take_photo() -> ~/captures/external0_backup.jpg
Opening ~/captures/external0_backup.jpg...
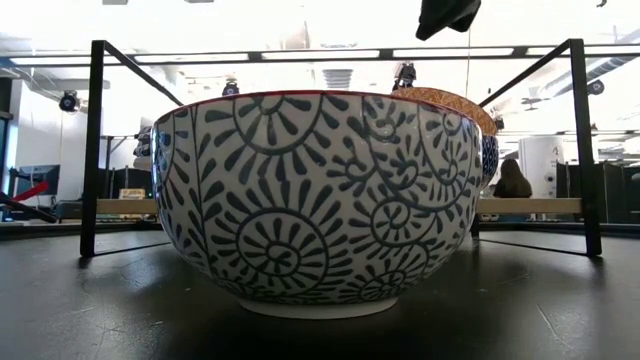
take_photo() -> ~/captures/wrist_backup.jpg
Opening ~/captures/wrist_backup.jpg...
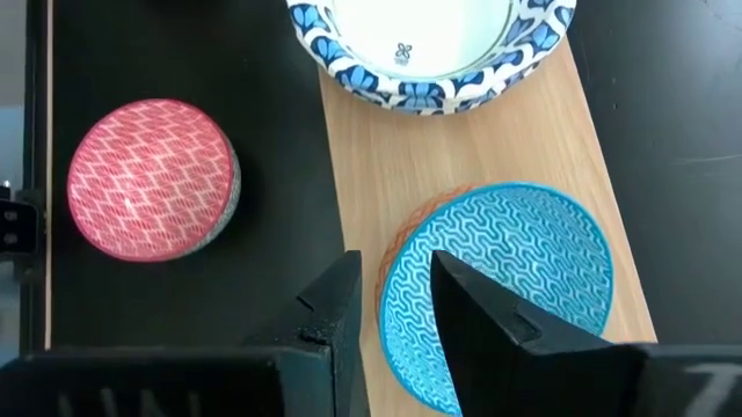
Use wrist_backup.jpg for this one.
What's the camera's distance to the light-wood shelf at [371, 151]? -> 27.4 centimeters
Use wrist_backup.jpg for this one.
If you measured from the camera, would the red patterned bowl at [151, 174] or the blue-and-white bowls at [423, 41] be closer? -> the blue-and-white bowls
